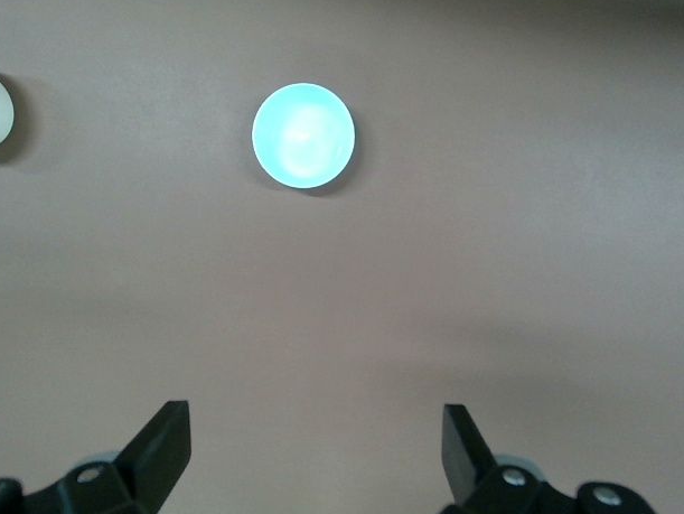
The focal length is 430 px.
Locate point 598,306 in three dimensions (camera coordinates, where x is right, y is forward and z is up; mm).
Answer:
(333, 553, -64)

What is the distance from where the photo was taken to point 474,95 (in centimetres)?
53.0

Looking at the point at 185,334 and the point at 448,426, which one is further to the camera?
the point at 185,334

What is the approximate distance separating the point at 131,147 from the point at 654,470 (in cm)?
81.2

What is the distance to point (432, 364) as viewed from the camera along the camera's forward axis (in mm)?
569

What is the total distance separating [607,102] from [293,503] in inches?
26.28

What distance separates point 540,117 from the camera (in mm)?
530

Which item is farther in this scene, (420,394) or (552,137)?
(420,394)

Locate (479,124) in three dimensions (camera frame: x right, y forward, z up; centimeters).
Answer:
(17.1, 53.4, 16.4)

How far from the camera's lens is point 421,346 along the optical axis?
1.861 feet

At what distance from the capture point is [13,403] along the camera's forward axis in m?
0.600

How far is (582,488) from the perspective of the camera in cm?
9.9

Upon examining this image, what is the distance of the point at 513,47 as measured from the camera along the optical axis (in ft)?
1.712

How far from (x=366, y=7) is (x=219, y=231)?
1.088ft

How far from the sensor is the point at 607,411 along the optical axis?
567 mm

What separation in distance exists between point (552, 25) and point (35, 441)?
875 millimetres

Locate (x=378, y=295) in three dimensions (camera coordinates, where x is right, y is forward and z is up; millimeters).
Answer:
(48, 563, -49)

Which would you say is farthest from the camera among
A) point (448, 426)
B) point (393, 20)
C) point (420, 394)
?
point (420, 394)

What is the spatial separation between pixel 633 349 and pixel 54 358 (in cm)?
77.4

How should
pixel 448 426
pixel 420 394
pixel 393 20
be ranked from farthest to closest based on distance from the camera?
1. pixel 420 394
2. pixel 393 20
3. pixel 448 426

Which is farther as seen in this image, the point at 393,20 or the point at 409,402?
the point at 409,402

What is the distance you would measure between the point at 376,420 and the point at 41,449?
1.537ft

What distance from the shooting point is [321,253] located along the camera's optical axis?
0.560m
